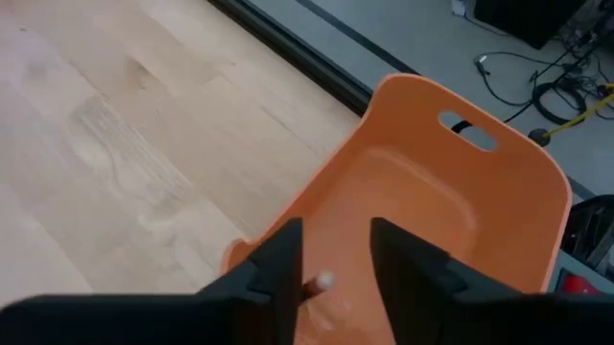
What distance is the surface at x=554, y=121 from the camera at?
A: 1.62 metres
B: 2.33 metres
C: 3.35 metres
A

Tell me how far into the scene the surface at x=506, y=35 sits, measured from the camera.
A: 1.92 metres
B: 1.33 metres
A

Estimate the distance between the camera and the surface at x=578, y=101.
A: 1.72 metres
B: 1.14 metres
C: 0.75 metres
A

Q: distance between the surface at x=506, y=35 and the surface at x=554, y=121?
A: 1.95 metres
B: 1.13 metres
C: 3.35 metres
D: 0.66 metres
D

